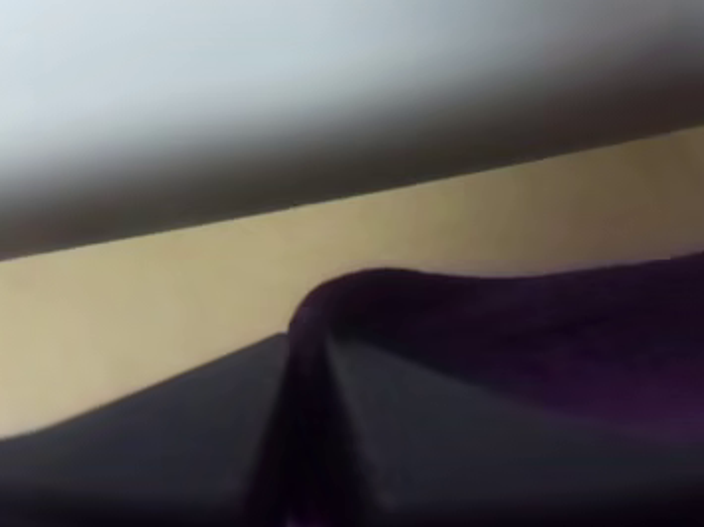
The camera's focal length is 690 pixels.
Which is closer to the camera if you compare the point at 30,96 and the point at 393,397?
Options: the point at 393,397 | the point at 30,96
the point at 393,397
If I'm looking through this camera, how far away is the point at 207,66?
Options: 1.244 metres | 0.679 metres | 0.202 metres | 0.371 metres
0.371 metres
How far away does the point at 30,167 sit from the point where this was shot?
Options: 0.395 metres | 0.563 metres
0.395 metres
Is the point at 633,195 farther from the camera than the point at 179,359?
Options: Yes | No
Yes
